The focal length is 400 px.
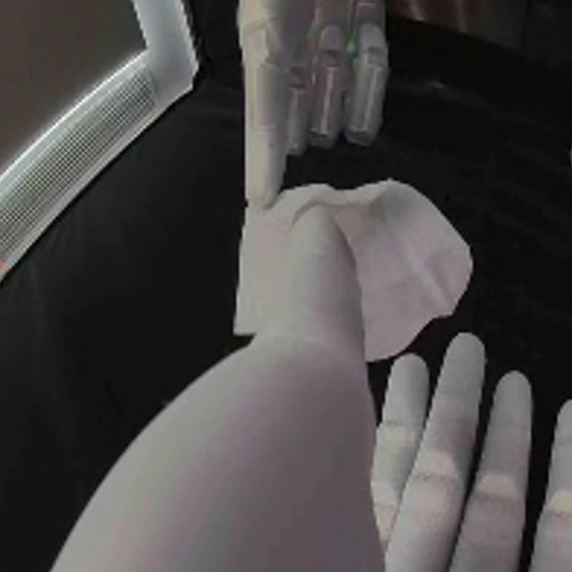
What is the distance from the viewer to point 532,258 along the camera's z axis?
0.732 metres

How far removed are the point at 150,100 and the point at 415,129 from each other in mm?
922

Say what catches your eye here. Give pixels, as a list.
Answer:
- mask (410, 267)

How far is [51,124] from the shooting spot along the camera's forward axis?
1.170 metres

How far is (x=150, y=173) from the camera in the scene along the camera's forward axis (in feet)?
3.919

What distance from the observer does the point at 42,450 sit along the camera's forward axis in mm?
723

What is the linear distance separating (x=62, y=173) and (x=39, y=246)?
213 millimetres

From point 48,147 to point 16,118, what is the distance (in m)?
0.135

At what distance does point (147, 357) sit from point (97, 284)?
287 mm

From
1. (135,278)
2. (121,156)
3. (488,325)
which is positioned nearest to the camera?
(488,325)

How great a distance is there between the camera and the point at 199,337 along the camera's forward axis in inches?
31.53

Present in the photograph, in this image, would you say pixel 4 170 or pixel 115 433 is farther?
pixel 4 170

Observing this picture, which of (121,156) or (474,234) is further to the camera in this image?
(121,156)

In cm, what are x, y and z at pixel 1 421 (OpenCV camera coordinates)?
(-69.8, 23.2, 79.1)

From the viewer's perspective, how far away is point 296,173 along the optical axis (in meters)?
1.028

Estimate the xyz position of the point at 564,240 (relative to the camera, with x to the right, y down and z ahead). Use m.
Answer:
(0.596, -0.105, 0.738)

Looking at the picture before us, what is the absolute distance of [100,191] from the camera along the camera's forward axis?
1217mm

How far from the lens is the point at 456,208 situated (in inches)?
33.30
